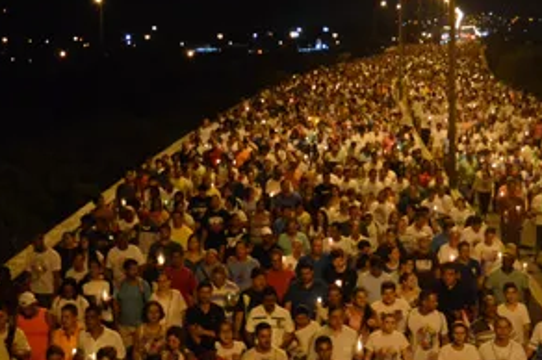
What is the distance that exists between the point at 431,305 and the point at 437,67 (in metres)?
57.9

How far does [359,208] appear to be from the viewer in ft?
45.6

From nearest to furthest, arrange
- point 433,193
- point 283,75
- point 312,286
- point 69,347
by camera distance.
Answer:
1. point 69,347
2. point 312,286
3. point 433,193
4. point 283,75

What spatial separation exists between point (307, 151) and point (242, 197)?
5653 mm

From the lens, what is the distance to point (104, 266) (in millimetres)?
11638

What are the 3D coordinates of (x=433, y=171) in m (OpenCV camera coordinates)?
(2.73, -0.14, 18.57)

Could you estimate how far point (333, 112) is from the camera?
29.1m

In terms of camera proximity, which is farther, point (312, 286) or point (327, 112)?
point (327, 112)

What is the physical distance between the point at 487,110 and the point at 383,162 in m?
12.7

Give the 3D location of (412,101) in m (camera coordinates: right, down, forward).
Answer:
(5.22, -2.90, 40.63)

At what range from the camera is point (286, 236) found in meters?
12.7

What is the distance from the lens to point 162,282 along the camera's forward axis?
10.2 meters

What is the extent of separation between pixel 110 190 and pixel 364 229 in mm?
10195

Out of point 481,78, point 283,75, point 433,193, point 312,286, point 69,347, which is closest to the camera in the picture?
point 69,347

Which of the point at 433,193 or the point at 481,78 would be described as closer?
the point at 433,193

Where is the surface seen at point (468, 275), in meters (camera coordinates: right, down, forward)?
(1.95, 0.95, 10.87)

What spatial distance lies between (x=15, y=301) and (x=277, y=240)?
3.11m

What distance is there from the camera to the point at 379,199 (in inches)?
607

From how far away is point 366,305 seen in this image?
31.7ft

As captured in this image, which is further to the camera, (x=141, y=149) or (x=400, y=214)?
(x=141, y=149)

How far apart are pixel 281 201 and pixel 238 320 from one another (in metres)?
5.84

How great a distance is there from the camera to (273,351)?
8.67 metres

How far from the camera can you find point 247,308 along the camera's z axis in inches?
401
